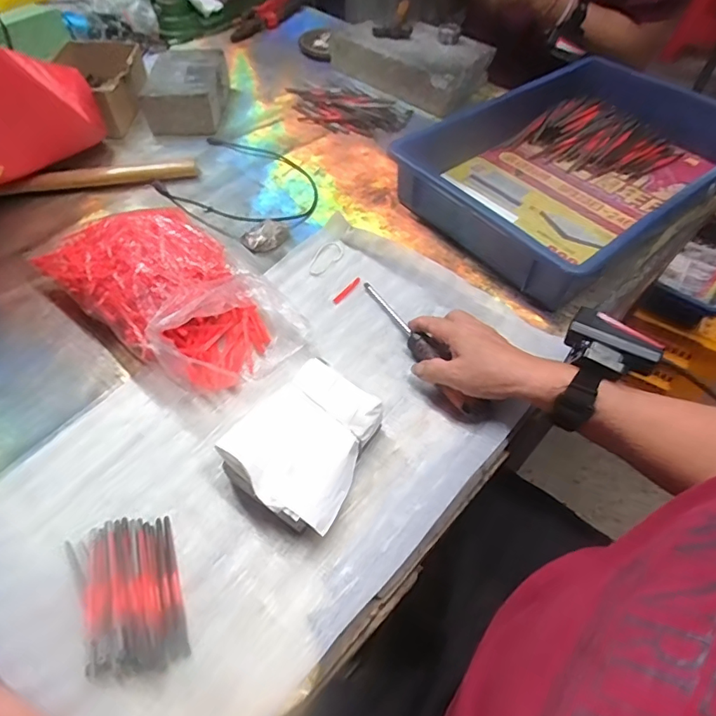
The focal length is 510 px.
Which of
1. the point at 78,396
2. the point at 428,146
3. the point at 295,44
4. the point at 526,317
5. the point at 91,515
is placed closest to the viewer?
the point at 91,515

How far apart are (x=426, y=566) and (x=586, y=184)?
1.791 feet

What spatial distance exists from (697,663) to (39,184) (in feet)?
2.60

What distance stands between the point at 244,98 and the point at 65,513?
28.11 inches

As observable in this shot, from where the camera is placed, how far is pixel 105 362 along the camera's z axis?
1.677ft

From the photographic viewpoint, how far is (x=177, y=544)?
1.320ft

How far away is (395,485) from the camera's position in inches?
16.88

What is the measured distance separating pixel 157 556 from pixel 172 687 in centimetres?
8.9

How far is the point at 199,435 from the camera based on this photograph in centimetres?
45.8

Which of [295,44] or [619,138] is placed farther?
[295,44]

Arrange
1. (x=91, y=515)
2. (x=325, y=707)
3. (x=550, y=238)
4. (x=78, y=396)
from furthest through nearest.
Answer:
1. (x=550, y=238)
2. (x=78, y=396)
3. (x=91, y=515)
4. (x=325, y=707)

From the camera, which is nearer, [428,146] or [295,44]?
[428,146]

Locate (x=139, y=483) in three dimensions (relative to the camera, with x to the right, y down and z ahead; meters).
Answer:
(-0.188, 0.108, 0.436)

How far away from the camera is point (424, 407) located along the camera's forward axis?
475 mm

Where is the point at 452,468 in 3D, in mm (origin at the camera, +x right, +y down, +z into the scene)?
(81, 94, 430)

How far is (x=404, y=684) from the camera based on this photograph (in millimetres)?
384

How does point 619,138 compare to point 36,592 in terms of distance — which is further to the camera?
point 619,138

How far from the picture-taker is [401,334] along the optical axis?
52.6cm

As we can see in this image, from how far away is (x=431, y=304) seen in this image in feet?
1.83

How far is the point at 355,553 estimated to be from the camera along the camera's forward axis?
0.39 meters

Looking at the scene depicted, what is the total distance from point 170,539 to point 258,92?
760mm

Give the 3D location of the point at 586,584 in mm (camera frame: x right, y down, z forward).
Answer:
(137, 136, 304)

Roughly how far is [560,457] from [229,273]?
41.2cm
